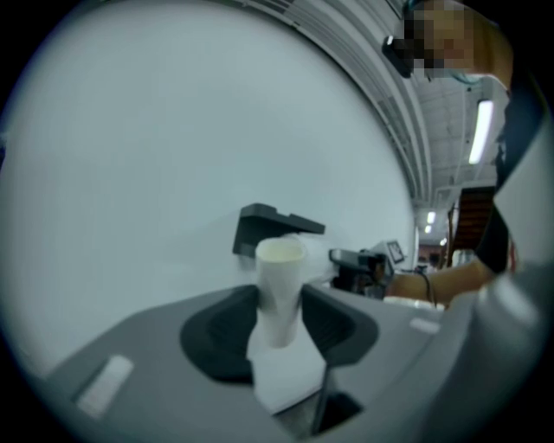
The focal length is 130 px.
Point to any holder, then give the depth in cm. 268,227, 30.1 centimeters
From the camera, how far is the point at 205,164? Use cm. 23.2 centimeters.
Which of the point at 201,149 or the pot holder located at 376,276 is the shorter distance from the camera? Not in the image.
